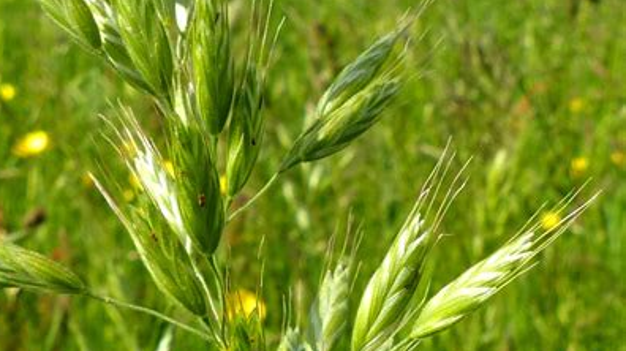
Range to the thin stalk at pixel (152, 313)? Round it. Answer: Around 8 in.
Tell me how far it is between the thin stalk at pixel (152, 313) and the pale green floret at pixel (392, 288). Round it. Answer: Around 1 in.
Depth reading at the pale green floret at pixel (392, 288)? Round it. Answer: Around 7 in.
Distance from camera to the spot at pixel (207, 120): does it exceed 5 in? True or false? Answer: True.
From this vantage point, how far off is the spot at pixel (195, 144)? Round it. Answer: Around 7 in.
